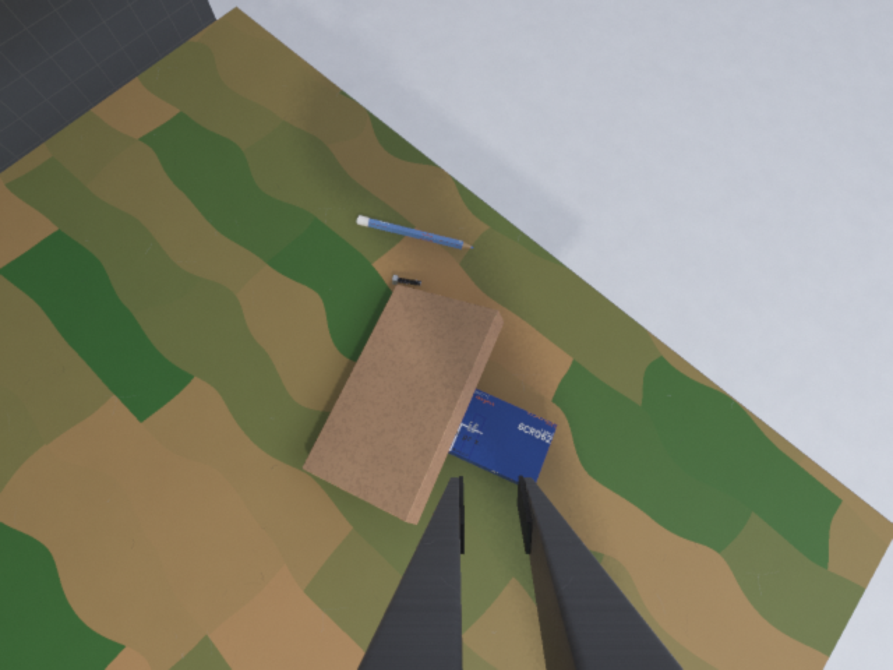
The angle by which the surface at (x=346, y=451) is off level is 23 degrees.
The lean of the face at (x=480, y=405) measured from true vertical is 90 degrees.
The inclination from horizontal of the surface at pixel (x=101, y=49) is 90 degrees.
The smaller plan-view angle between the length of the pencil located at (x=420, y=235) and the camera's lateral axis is 14 degrees.
